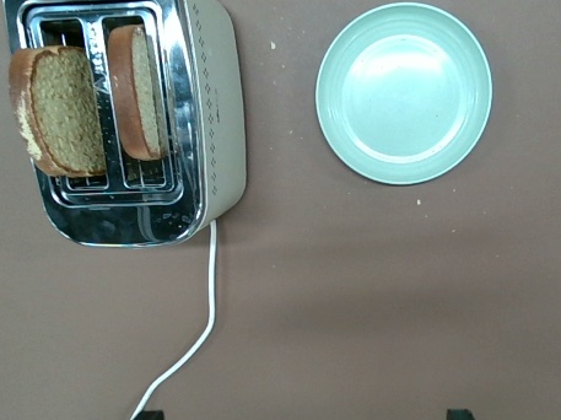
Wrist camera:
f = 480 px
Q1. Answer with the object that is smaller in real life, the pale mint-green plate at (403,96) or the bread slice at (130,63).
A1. The bread slice

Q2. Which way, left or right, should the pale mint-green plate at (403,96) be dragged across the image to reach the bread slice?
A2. Left

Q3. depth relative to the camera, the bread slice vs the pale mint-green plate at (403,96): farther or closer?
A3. Closer

